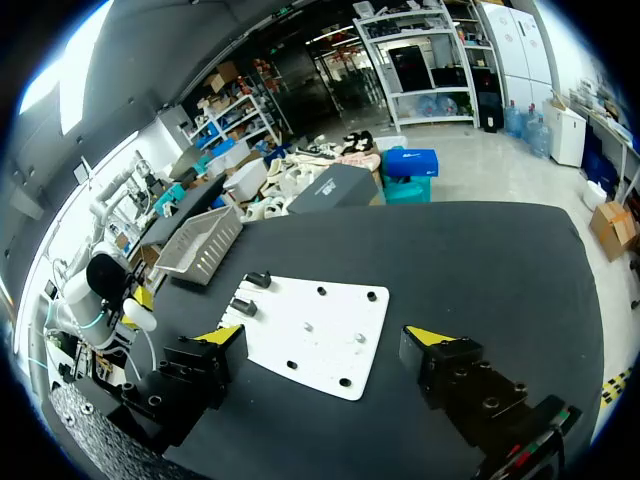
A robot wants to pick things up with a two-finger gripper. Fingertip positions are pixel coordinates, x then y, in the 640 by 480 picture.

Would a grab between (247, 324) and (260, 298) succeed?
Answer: Yes

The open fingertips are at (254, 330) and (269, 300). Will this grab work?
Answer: No

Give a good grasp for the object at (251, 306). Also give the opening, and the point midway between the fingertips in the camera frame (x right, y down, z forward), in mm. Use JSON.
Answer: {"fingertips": [[240, 324], [254, 296]], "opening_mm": 59, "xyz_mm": [-138, 106, 352]}

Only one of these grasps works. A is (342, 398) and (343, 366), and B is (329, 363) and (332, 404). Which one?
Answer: A

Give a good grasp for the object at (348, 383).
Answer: [[332, 395], [358, 368]]

